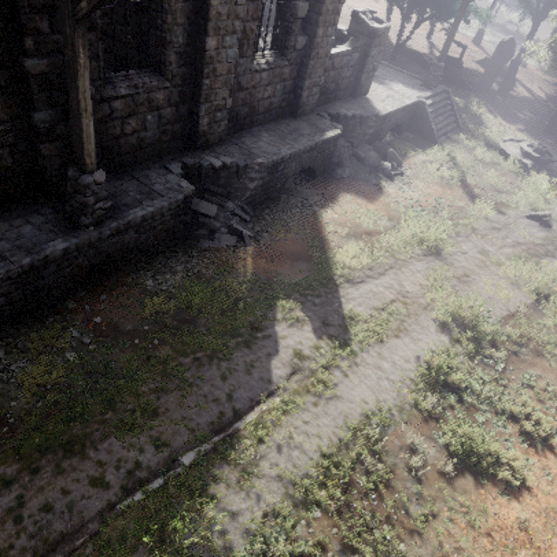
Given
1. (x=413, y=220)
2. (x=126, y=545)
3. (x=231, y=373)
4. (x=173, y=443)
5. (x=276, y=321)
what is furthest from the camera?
(x=413, y=220)

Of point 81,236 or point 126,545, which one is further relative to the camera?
point 81,236

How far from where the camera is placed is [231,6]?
37.1ft

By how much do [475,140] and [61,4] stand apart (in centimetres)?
2148

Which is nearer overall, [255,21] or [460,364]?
[460,364]

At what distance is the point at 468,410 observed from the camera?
9852mm

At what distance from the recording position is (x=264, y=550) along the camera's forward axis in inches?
257

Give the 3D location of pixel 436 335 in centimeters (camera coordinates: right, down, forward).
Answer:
(407, 149, 1139)

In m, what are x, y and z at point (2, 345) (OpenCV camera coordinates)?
(-5.30, 1.29, 8.19)

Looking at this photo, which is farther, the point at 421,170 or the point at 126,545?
the point at 421,170

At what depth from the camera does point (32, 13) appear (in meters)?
7.70

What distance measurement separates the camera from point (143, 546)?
6090mm

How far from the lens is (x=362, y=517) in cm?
730

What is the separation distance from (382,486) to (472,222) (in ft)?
39.9

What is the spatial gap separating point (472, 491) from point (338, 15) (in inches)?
590

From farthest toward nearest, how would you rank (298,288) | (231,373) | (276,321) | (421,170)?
(421,170) > (298,288) > (276,321) > (231,373)

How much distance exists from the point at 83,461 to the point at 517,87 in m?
40.8

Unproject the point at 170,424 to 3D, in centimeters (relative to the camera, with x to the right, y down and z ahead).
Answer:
(-194, 264, 771)

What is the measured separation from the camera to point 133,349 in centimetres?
888

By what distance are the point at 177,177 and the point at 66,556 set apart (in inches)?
351

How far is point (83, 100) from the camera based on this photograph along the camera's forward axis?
7930mm

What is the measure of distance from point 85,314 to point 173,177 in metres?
4.53

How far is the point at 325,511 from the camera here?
7.29 m
